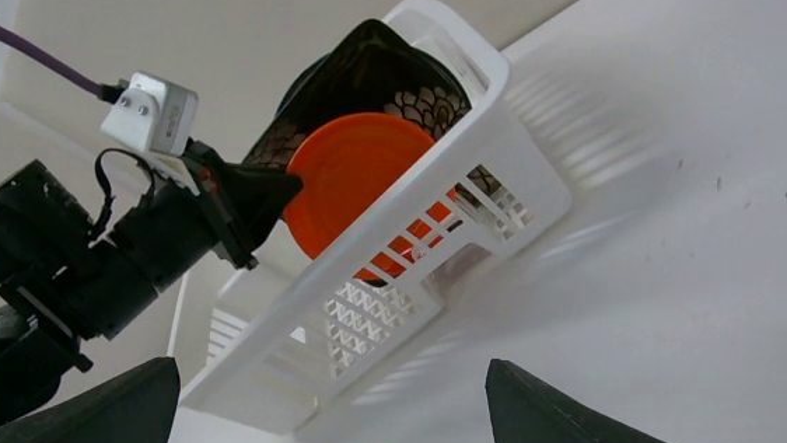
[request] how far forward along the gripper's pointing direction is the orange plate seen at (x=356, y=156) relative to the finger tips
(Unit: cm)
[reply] 30.2 centimetres
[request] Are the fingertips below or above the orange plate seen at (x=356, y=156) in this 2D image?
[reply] below
